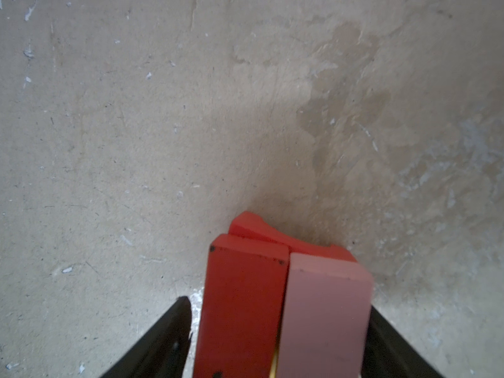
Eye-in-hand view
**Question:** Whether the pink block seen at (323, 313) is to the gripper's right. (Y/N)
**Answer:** Y

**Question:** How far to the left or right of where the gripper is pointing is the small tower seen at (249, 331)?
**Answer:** left: 7 millimeters

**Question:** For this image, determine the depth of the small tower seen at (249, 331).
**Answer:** 77 millimeters

